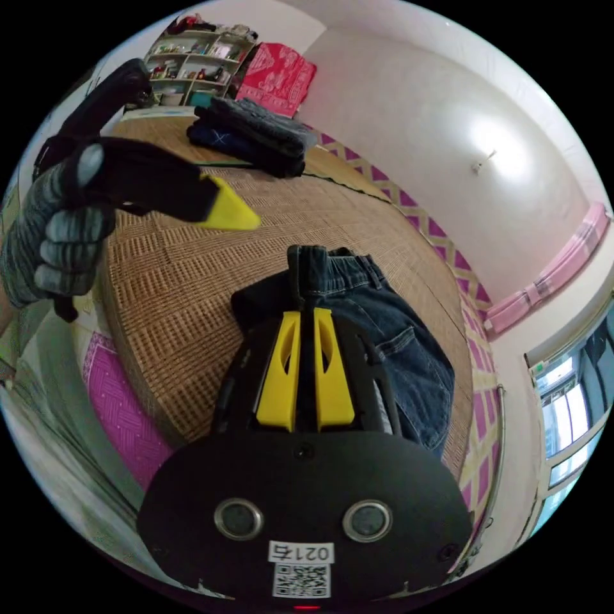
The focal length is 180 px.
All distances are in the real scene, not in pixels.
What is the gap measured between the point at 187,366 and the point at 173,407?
48 millimetres

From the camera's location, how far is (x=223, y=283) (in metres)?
0.236

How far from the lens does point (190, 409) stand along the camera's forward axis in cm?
14.6

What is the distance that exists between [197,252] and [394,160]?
2127 millimetres

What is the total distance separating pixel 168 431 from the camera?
122mm

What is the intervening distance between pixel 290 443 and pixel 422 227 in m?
2.079

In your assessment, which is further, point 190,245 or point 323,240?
point 323,240

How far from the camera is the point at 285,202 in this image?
1.416 feet

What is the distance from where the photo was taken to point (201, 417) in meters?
0.147

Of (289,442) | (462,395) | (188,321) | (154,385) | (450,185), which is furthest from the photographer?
(450,185)

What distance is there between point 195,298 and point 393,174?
2.132 meters

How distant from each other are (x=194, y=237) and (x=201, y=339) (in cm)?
17.3

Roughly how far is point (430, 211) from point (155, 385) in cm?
214.8

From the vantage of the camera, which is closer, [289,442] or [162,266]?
[289,442]

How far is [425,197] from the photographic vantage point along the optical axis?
1.361 m

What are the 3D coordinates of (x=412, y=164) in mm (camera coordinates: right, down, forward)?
(1046, -1474, 1264)

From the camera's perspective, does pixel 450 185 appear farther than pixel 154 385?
Yes

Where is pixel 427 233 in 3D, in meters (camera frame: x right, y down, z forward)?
(1.214, -0.787, 1.507)

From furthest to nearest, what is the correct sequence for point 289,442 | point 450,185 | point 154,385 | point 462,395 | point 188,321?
point 450,185
point 462,395
point 188,321
point 154,385
point 289,442

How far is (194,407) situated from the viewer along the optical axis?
0.490ft

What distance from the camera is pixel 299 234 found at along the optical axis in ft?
1.255

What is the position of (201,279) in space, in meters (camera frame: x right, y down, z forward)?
(-0.149, -0.044, 0.221)

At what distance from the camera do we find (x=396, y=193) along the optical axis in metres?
1.516
